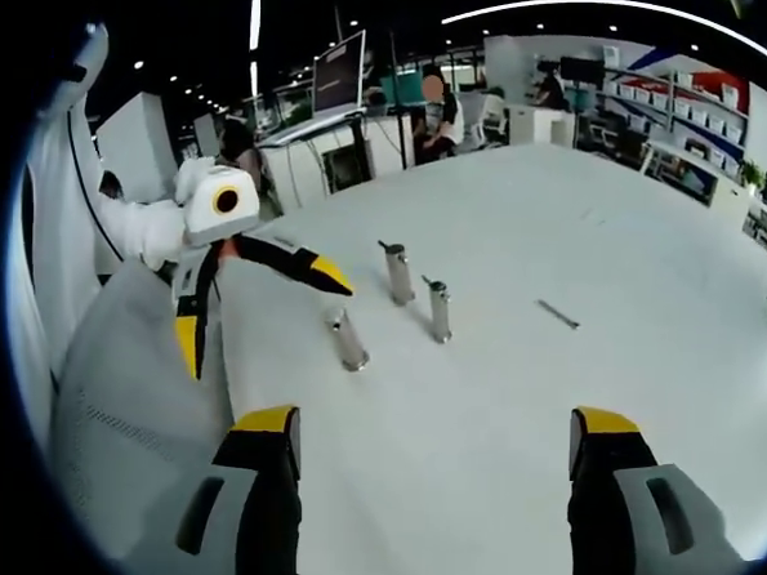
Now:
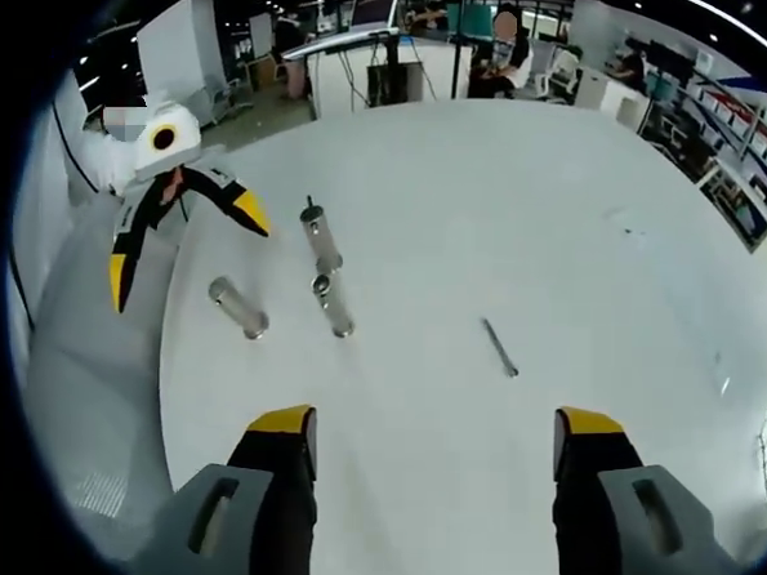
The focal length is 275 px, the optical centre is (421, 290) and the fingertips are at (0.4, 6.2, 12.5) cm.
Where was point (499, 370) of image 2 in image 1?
[566, 328]
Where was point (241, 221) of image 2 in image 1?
[317, 284]
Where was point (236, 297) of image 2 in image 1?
[348, 323]
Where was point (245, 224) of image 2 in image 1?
[321, 287]
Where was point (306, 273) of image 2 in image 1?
[385, 308]
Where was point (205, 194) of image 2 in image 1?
[266, 263]
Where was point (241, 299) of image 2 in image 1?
[350, 327]
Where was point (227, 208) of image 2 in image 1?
[298, 273]
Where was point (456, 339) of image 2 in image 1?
[528, 318]
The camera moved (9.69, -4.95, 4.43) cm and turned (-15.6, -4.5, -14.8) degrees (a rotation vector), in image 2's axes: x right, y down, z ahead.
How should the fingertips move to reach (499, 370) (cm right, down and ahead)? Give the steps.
Match in image 1: (566, 328)
Lens distortion: too large to triangulate
Estimated depth ≈ 19.2 cm
Right of the camera ≈ 5.8 cm
Down from the camera ≈ 5.9 cm
Offset = (right, down, depth) − fingertips = (5.8, 5.9, 19.2) − (0.4, 6.2, 12.5) = (5.4, -0.3, 6.7) cm
Would the fingertips close on that exact spot? no
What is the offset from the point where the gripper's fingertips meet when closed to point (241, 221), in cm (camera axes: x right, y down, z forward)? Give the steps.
Match in image 1: (317, 284)
Lens distortion: too large to triangulate
Estimated depth ≈ 20.1 cm
Right of the camera ≈ -16.1 cm
Down from the camera ≈ -6.2 cm
Offset = (right, down, depth) − fingertips = (-16.1, -6.2, 20.1) − (0.4, 6.2, 12.5) = (-16.5, -12.4, 7.6) cm
Would the fingertips close on that exact spot? no
